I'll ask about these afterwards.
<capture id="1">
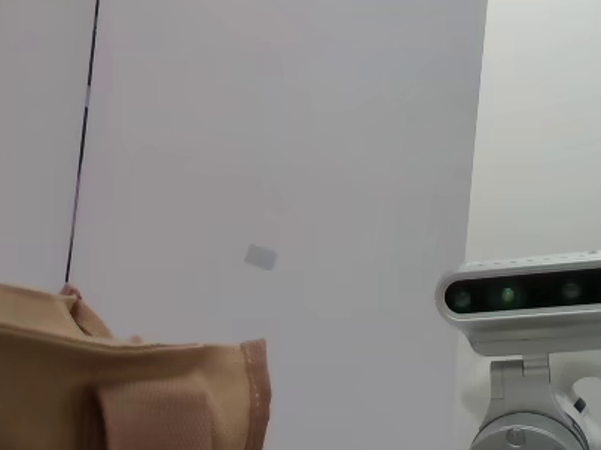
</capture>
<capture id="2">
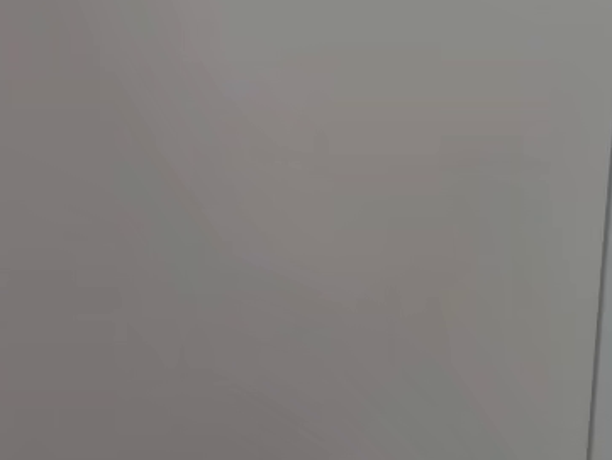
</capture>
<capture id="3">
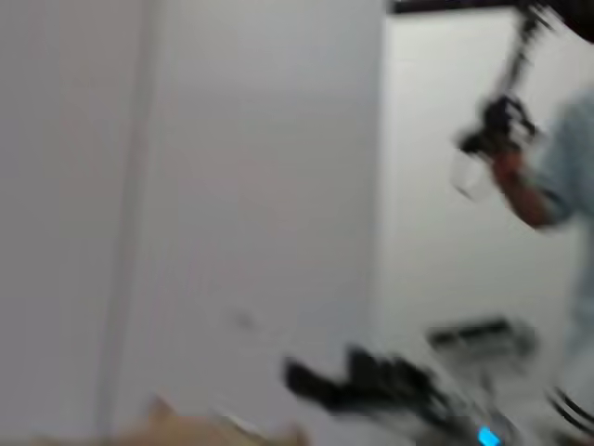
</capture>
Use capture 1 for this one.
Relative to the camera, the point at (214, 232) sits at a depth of 930 millimetres.
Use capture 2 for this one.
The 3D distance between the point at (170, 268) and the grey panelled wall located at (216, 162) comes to 49 millimetres.
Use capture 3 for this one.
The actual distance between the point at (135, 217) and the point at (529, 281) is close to 1247 millimetres.
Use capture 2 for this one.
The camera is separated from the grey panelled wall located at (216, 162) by 425 millimetres.
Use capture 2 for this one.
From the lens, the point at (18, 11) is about 390 millimetres away.
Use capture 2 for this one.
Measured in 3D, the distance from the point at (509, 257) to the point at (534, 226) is 25 millimetres.
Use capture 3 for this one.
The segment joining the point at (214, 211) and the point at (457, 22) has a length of 1241 millimetres.
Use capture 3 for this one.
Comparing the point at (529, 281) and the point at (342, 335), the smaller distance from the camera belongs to the point at (342, 335).
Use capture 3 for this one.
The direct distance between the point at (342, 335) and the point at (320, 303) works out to 60 millimetres.
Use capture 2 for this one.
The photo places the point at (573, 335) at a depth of 545 millimetres.
